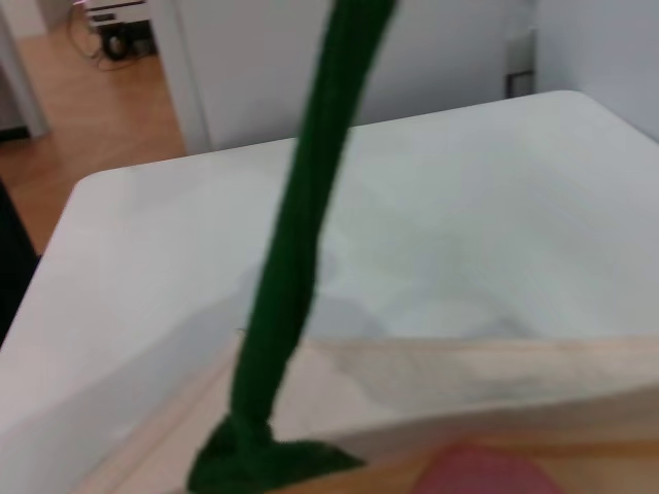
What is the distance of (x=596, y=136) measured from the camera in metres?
0.65

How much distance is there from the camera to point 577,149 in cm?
62.8

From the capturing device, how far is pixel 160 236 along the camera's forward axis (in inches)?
23.09

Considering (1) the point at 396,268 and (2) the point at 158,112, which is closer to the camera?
(1) the point at 396,268

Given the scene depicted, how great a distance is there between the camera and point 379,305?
462 millimetres

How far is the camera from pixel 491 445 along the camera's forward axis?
0.35m

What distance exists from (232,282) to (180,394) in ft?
0.41

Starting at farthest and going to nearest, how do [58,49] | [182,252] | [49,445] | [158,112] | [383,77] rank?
[58,49] > [158,112] > [383,77] > [182,252] > [49,445]

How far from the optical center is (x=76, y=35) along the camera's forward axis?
160.77 inches

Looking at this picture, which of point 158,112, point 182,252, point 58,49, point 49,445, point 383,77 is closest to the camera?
point 49,445

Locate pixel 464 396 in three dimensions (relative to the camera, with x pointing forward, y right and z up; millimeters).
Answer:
(373, 76, -88)

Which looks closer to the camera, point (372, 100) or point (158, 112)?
point (372, 100)

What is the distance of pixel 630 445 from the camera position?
344mm

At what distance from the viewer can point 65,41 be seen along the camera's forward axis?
158.87 inches

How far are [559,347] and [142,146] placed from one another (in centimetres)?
246.4

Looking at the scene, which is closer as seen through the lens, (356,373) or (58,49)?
(356,373)

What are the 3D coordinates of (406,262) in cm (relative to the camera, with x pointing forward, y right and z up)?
(50.3, 5.6, -1.2)

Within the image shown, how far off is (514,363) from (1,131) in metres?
3.06

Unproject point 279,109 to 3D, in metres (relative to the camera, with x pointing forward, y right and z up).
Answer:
(0.763, -0.070, 0.170)

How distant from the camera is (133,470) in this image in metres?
0.36

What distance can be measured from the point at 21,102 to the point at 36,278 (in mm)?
2672

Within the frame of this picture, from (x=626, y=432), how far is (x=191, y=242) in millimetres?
383

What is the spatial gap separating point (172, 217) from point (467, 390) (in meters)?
0.36
